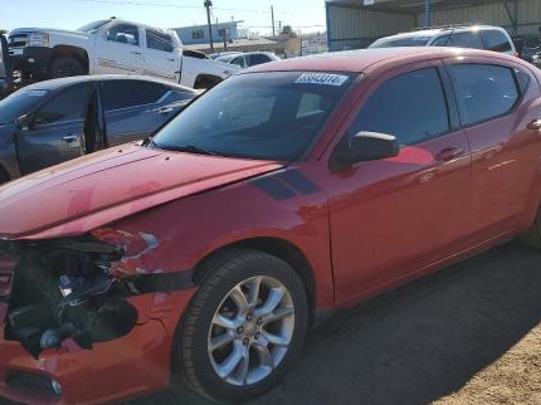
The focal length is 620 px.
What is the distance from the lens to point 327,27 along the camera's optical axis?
109 feet

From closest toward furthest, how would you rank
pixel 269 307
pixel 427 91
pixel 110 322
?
pixel 110 322 < pixel 269 307 < pixel 427 91

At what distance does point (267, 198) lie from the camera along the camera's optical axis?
2994mm

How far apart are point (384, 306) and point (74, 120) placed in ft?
15.7

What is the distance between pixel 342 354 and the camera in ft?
11.3

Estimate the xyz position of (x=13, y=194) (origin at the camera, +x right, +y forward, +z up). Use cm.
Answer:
(-138, 331, 4)

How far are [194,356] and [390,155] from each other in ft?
4.66

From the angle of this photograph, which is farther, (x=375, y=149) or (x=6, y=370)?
(x=375, y=149)

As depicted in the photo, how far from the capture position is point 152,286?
2595mm

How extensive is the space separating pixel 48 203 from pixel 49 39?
10162mm

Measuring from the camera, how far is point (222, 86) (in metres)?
4.39

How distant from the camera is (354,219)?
328 cm

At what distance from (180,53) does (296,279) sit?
39.0 feet

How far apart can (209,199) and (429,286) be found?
2079 mm

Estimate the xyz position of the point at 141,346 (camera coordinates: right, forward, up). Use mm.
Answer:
(-545, 2596, -608)

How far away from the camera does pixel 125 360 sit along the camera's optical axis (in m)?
2.58

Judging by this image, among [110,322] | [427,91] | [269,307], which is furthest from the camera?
[427,91]

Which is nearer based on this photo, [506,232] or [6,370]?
[6,370]

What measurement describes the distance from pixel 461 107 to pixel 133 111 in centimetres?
473

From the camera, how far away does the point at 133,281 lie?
2.59 meters

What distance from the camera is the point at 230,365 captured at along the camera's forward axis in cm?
289

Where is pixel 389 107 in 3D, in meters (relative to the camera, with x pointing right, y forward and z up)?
(0.69, 3.64, 0.55)

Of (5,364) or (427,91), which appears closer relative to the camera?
(5,364)
